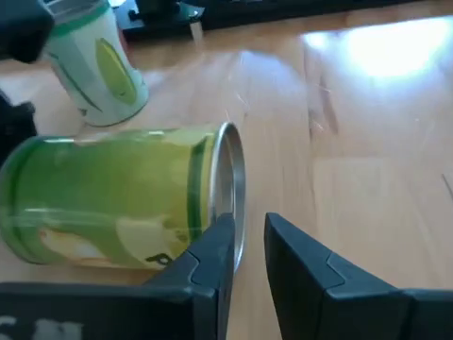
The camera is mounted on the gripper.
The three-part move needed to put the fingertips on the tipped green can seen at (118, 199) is 48 mm left, 7 mm up and 8 mm forward.
